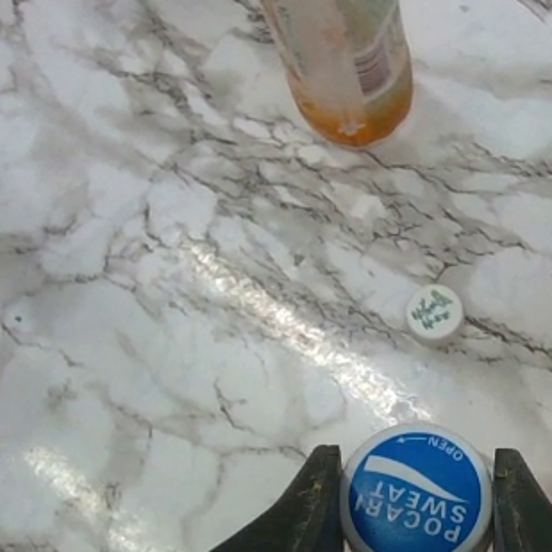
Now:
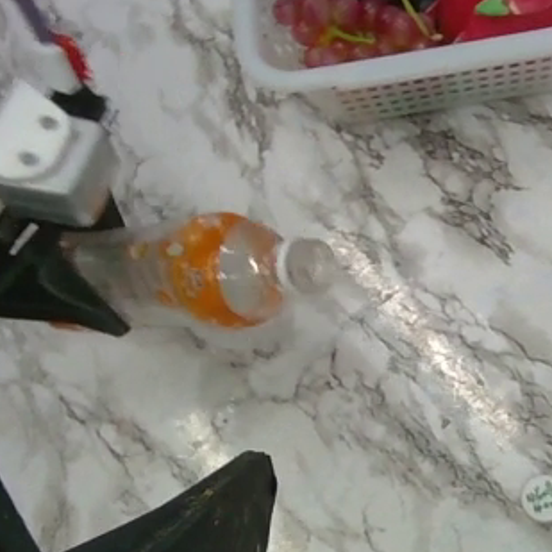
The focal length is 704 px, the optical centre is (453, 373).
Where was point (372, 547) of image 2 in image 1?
[234, 425]
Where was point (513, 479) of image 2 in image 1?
[393, 304]
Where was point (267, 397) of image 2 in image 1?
[69, 279]
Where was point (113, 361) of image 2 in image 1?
out of view
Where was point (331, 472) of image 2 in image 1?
[166, 348]
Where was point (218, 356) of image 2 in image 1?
out of view
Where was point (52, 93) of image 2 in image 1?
out of view
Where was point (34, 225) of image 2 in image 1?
out of view
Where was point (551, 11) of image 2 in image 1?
out of view
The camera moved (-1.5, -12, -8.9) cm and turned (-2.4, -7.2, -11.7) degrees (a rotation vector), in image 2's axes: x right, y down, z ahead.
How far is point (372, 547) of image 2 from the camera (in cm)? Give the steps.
In image 1: (234, 425)
Lens distortion: small
Corrected for the turn = (234, 425) rotated by (2.4, 7.2, 11.7) degrees = (325, 359)
Disparity in y = 359 - 547 = -188 px
Pixels from centre = 359 - 373 = -14 px
Depth = (focal length × move down - pixels from centre × move ahead) / disparity = (704 × (-12) - (-14) × (-8.9)) / (-188) = (-8448 - 124.6) / (-188) = -8572.6 / (-188) = 45.6 cm
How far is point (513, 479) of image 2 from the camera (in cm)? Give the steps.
In image 1: (393, 304)
Lens distortion: small
Corrected for the turn = (393, 304) rotated by (2.4, 7.2, 11.7) degrees = (499, 273)
Disparity in y = 273 - 479 = -206 px
Pixels from centre = 273 - 373 = -100 px
Depth = (focal length × move down - pixels from centre × move ahead) / disparity = (704 × (-12) - (-100) × (-8.9)) / (-206) = (-8448 - 890) / (-206) = -9338 / (-206) = 45.3 cm
